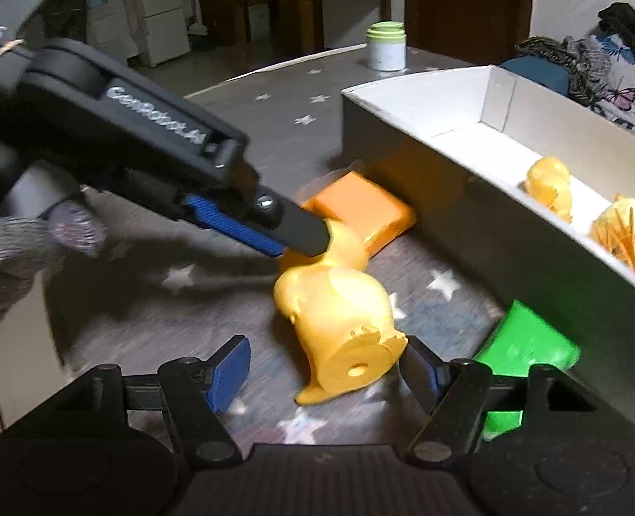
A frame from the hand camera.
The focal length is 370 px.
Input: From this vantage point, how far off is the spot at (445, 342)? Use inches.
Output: 7.0 in
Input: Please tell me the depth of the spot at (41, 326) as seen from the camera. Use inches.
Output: 7.7 in
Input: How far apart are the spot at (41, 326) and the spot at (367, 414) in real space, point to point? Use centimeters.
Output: 21.5 cm
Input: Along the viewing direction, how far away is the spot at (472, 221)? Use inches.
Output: 7.4 in
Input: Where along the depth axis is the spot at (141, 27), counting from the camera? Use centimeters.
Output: 314.0 cm
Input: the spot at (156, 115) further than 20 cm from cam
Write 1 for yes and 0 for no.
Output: 0
